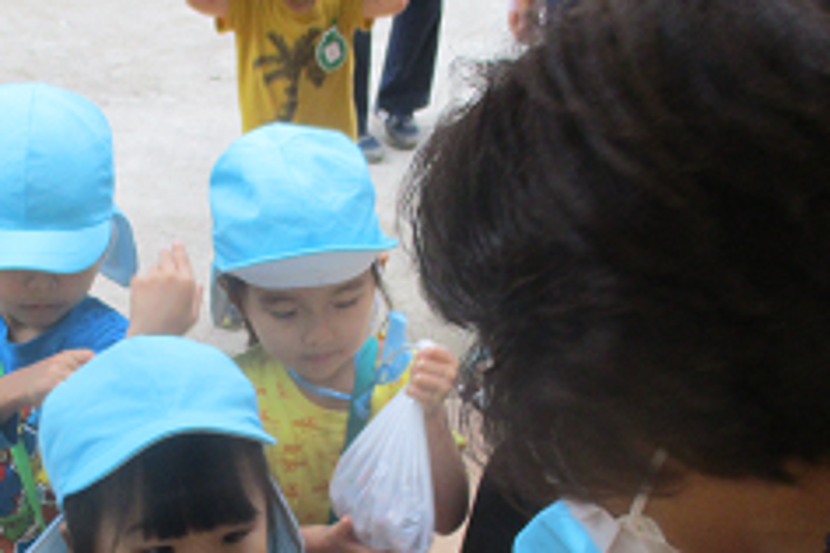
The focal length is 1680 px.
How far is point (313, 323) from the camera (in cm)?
158.1
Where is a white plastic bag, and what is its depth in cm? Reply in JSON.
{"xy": [390, 481], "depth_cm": 151.3}
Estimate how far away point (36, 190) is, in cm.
167.8
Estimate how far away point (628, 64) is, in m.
0.824
